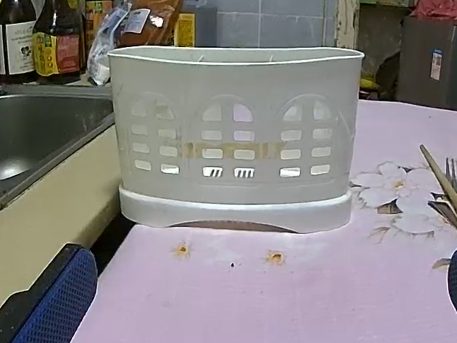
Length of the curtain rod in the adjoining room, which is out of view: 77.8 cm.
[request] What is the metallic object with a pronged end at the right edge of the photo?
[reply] It appears to be a fork.
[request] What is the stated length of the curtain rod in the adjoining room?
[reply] 77.8 cm
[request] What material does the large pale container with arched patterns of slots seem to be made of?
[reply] It seems to be made of plastic.
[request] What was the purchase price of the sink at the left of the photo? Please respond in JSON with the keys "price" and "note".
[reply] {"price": null, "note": "The purchase price cannot be determined from the photo."}
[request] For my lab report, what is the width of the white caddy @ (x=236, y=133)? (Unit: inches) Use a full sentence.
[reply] In reality, the white caddy @ (x=236, y=133) is 7.0 in wide.
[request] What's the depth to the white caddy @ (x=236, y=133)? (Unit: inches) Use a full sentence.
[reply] The distance between the camera and the white caddy @ (x=236, y=133) comes out to 11.1 in.
